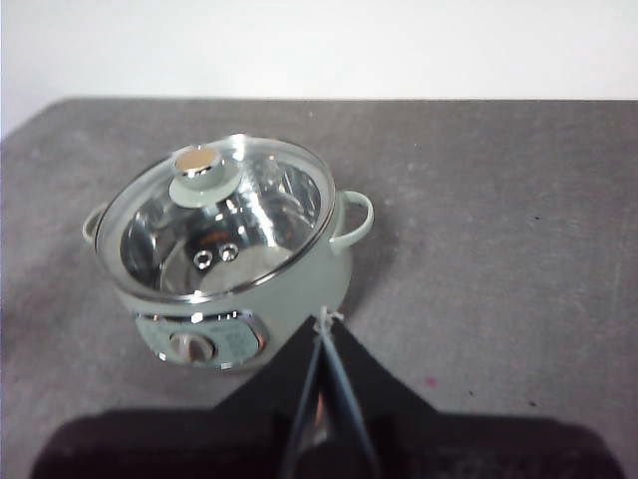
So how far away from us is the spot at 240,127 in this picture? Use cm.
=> 80.2 cm
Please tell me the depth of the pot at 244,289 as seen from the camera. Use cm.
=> 36.8 cm
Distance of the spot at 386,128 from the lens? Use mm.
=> 729 mm
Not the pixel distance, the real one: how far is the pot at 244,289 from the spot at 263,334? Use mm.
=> 60 mm
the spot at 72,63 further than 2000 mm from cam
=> no
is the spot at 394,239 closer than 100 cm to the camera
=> yes
